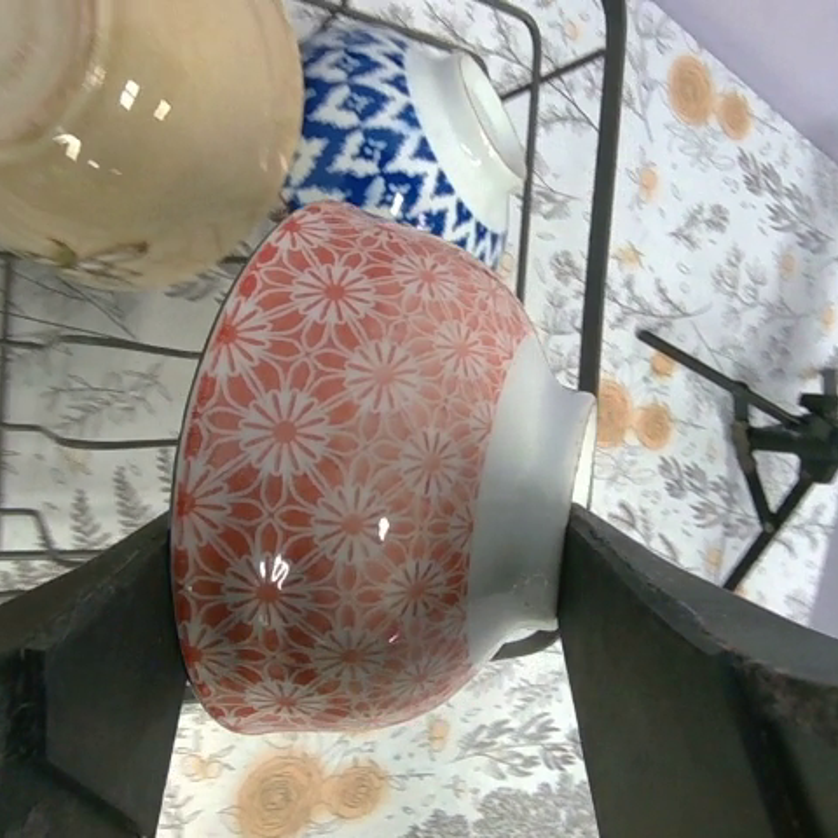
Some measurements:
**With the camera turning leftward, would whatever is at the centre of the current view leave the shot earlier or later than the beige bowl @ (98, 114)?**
earlier

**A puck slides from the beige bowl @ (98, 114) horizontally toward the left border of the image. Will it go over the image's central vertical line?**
no

